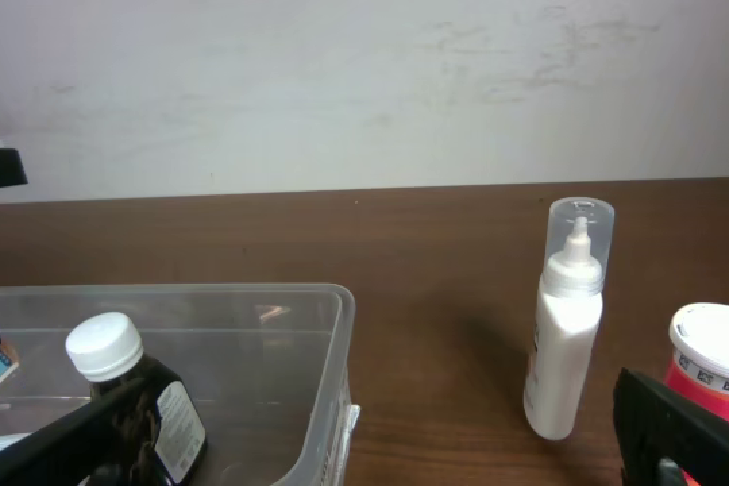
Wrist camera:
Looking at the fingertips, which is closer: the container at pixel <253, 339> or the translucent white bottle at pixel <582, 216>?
the translucent white bottle

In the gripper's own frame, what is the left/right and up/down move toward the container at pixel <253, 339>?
left 8.3 cm, down 12.2 cm

